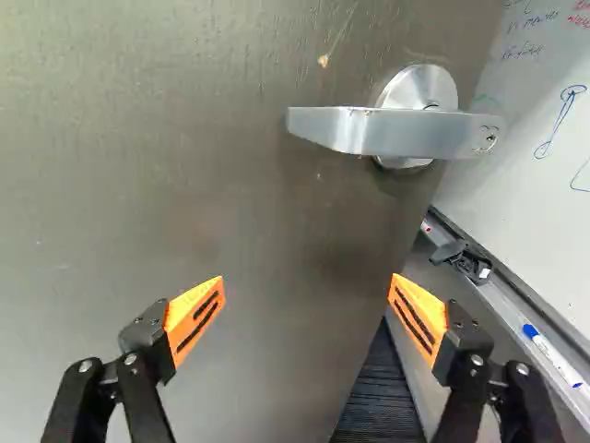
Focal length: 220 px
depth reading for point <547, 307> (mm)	432
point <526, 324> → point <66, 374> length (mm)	663
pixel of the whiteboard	<539, 101>
